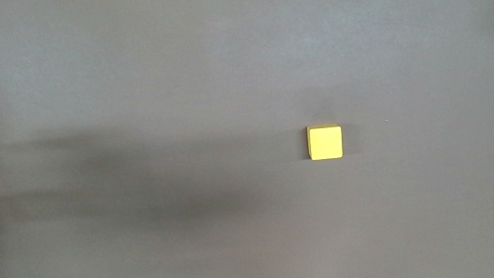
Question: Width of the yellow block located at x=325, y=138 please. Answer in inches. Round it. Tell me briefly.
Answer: I'd say 2 in.

